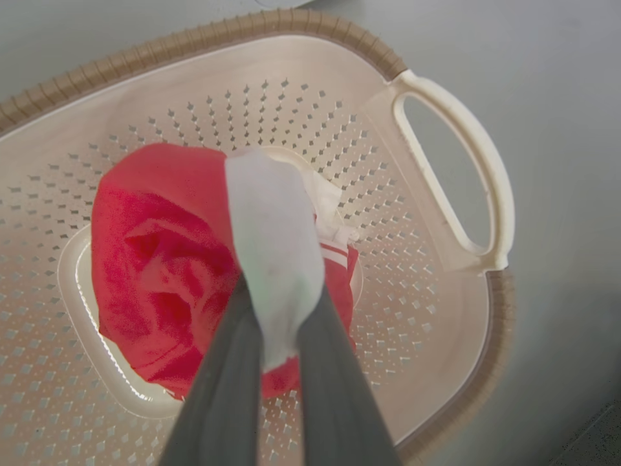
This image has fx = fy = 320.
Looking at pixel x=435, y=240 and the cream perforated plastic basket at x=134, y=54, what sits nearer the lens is the cream perforated plastic basket at x=134, y=54.
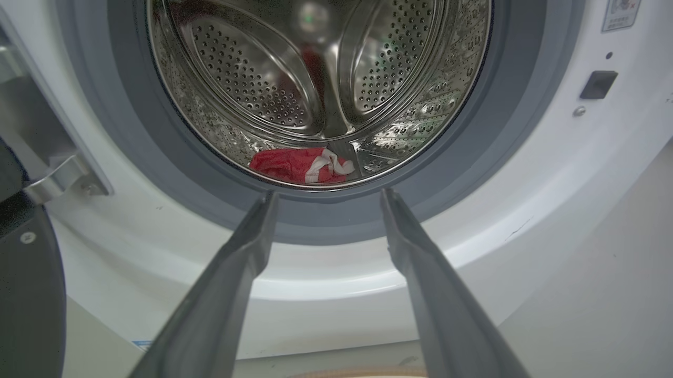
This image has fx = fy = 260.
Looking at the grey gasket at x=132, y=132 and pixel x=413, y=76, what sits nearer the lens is the grey gasket at x=132, y=132.
